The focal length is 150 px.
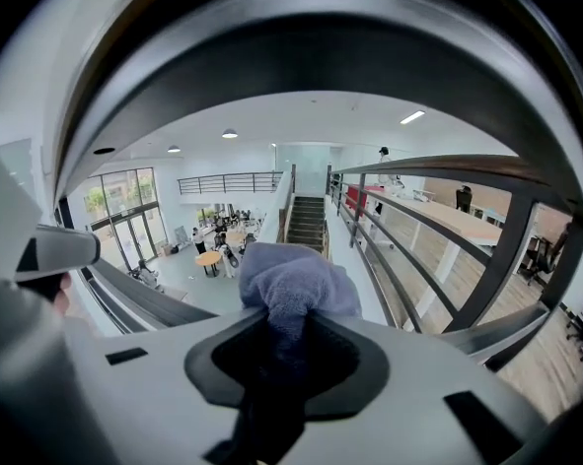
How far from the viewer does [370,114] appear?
14.175ft

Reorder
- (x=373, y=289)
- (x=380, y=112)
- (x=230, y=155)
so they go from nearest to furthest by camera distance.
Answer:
(x=373, y=289) → (x=380, y=112) → (x=230, y=155)

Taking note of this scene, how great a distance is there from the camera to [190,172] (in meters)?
6.731

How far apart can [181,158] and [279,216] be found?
23.220 feet

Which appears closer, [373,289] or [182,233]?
[373,289]

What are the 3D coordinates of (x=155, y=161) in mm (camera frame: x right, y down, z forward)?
(-6610, -3551, 5277)

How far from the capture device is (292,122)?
500.3cm

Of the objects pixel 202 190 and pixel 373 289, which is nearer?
pixel 373 289

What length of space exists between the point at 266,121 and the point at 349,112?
10.434ft

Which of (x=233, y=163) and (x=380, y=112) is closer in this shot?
(x=380, y=112)

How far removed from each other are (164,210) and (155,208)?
1.553 feet

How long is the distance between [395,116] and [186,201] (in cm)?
1051.1

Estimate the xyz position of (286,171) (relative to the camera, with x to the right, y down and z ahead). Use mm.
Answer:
(-165, -2125, 4991)

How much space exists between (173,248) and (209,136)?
5962mm

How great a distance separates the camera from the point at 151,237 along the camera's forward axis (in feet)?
18.643

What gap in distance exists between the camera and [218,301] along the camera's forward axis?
416.2 centimetres

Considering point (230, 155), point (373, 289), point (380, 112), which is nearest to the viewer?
point (373, 289)

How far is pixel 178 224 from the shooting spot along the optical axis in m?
7.205

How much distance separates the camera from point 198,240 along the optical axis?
5926mm

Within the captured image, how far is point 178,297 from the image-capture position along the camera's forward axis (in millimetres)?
3311

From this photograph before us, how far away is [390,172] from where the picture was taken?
0.851 metres

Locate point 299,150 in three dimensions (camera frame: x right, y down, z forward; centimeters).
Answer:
(41.2, -413.5, 692.6)

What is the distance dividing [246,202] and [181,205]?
14.147 feet
